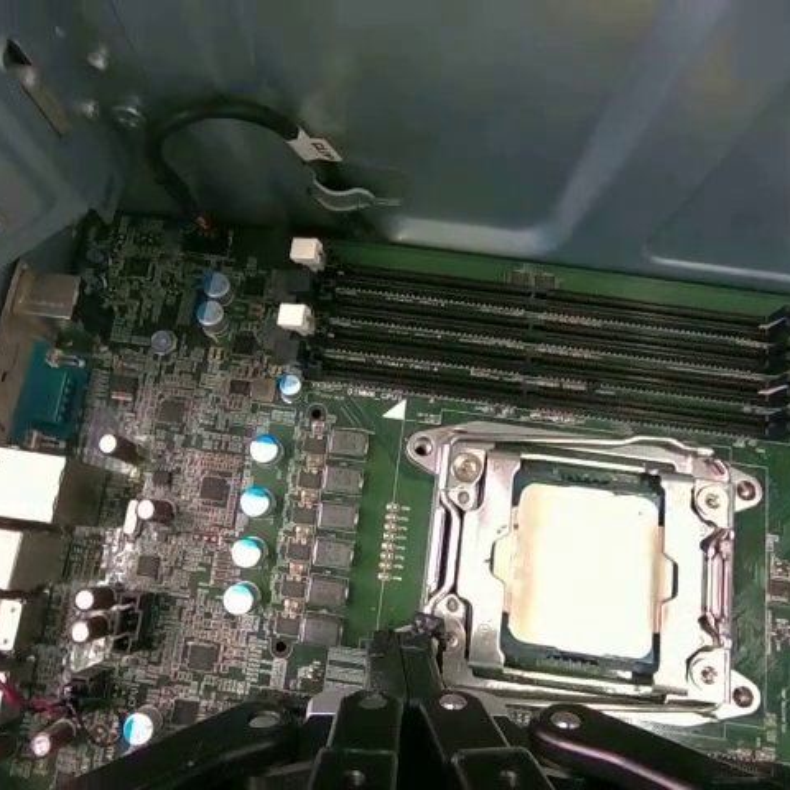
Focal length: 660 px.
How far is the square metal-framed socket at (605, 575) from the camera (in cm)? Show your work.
Real size ≈ 8.4 cm
Endpoints: (428, 560), (731, 587)
Apparent size = √((731 - 428)² + (587 - 560)²) = 304 px
Distance from the camera = focal length · real size / apparent size = 660 · 8.4 / 304 = 18.2 cm
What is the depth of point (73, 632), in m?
0.171
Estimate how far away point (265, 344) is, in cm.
19.7
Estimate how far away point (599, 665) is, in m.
0.175
